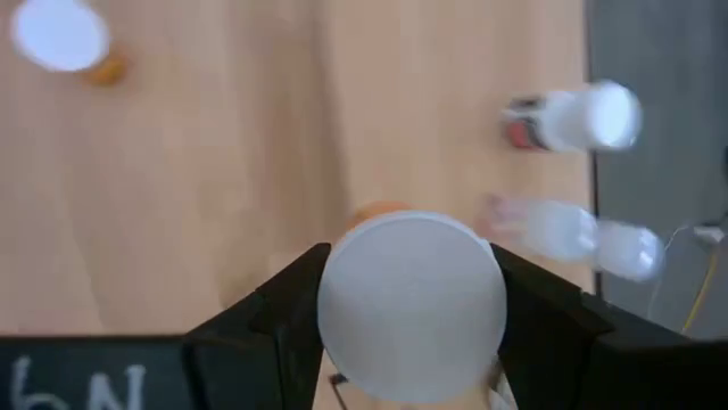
Quick one: depth of the spot at x=269, y=96, in cm? Digits only. 32.3
As seen in the photo, which lies farther from the camera: the spot at x=397, y=80 or the white cap at x=412, y=306? spot at x=397, y=80
Measure how far the spot at x=396, y=51 and the white cap at x=412, y=306 are from each other. (Unit: cm) Digits only. 32.6
please estimate depth for the spot at x=391, y=101
(Unit: cm) Digits only. 36.2
Looking at this photo, what's the depth of the spot at x=521, y=137, in cm? Digits only. 22.3
How much extra depth does the spot at x=675, y=238 have over the spot at x=575, y=126, in cm? Digits only. 126.2
How far away does the spot at x=396, y=51 sit from the point where this was shot, in cm? Digits only. 36.0
